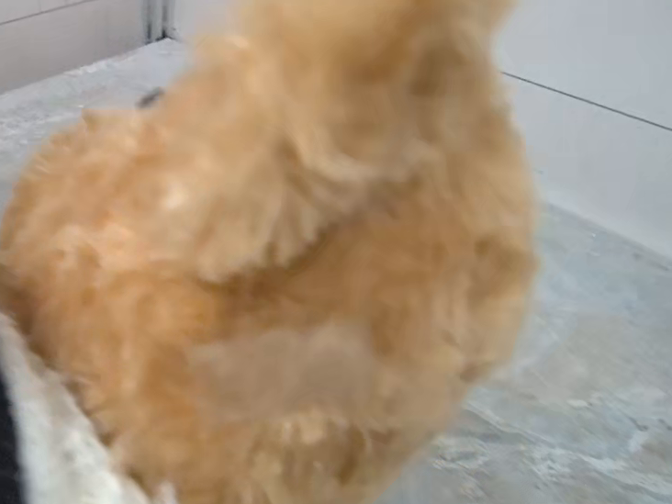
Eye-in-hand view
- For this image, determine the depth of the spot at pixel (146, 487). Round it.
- approx. 9 centimetres
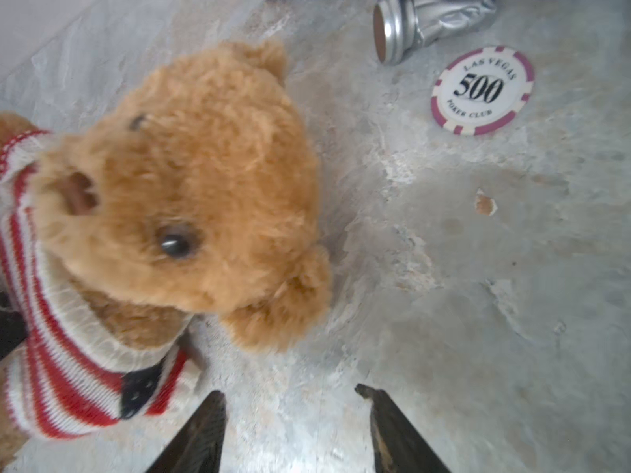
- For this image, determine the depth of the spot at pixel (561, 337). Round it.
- approx. 11 centimetres
